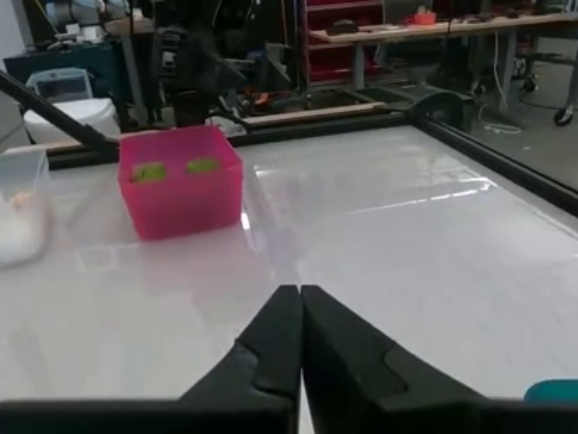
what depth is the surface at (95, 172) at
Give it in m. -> approx. 0.660 m
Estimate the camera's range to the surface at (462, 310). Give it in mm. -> approx. 340 mm
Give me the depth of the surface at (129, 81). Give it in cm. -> approx. 265.1 cm
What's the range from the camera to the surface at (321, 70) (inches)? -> approx. 147.5 in
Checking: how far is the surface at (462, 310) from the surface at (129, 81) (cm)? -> approx. 269.8 cm
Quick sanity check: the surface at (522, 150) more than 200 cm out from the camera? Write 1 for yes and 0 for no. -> 1
